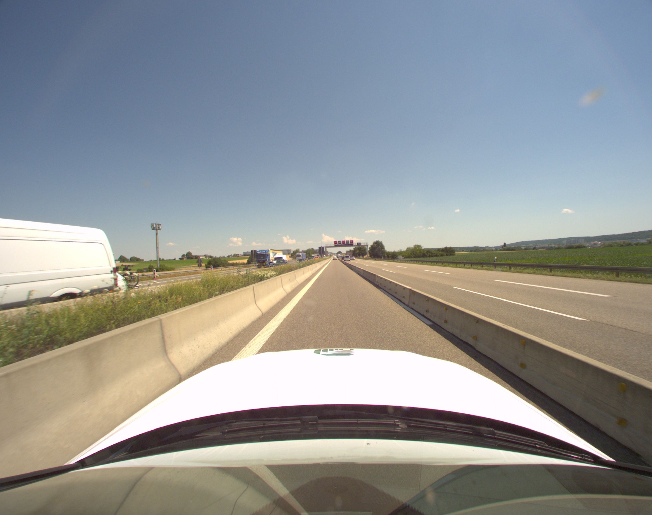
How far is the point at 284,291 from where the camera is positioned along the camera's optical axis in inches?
388

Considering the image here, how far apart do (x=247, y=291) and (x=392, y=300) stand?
4.88 m

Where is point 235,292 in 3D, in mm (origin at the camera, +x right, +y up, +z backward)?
(-2104, -802, -5393)

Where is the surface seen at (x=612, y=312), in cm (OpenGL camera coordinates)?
(716, -142, -621)

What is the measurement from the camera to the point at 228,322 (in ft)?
15.9

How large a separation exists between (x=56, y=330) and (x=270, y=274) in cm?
812

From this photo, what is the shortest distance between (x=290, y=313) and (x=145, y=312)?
133 inches

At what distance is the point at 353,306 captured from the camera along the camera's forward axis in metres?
7.54

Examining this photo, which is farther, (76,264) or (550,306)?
(550,306)

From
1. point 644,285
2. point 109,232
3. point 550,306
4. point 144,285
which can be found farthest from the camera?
point 644,285

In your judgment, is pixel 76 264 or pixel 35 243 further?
pixel 76 264

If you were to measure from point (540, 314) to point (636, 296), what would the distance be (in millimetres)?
5440

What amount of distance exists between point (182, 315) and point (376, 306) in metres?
5.28

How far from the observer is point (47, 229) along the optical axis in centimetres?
606

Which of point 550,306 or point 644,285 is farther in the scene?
point 644,285

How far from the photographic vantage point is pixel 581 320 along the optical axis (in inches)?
216

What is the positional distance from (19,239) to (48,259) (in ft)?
2.18

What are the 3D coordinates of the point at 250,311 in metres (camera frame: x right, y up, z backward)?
(-1.98, -1.36, -6.02)

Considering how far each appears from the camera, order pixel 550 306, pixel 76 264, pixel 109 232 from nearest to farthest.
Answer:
pixel 76 264 < pixel 550 306 < pixel 109 232

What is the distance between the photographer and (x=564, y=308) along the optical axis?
671cm

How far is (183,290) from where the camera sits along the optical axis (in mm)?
6103

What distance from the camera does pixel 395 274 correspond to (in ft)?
65.4

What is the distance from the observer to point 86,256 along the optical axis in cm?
684
